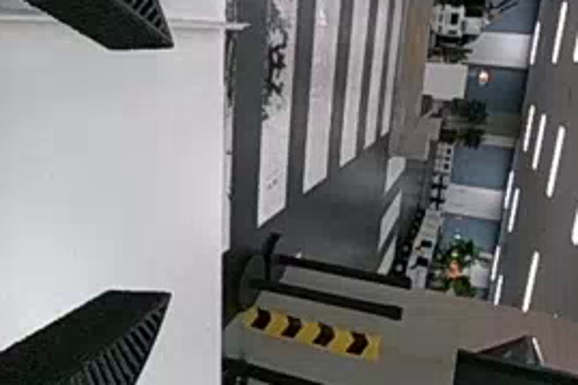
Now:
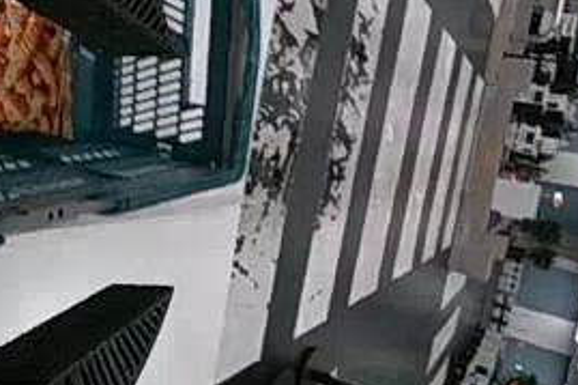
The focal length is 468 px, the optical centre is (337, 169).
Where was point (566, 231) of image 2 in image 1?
[491, 109]
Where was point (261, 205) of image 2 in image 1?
hidden
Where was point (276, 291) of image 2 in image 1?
[234, 182]
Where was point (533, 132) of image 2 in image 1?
[457, 12]
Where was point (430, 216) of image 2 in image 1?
[368, 102]
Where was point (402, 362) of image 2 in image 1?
[357, 243]
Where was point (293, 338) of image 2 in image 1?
[257, 226]
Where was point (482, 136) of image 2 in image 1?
[409, 19]
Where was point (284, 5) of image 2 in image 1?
out of view
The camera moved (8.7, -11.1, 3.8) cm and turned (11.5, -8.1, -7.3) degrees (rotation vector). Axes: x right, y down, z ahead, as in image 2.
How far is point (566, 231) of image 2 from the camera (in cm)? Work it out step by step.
Same point in image 1: (491, 109)
Lens distortion: small
With the camera's turn undone = (491, 109) rotated by (-11.5, 8.1, 7.3) degrees = (569, 228)
Parallax in x = 569 - 566 = 3 px, too small to triangulate
Depth by eye: about 1361.9 cm
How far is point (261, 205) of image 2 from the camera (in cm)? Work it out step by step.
Same point in image 1: hidden, so can't triangulate
Depth by eye: about 204.3 cm
